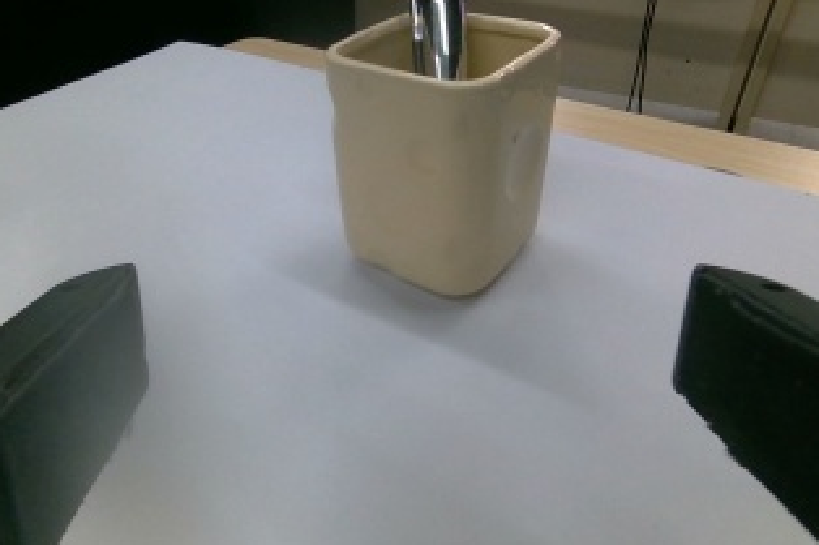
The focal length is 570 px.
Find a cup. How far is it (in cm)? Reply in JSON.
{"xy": [439, 139], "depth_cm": 21.5}
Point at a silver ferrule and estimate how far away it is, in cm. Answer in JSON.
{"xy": [442, 11], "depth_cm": 25.5}
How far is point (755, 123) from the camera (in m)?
1.289
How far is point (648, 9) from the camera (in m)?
1.268
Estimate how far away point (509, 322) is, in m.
0.256
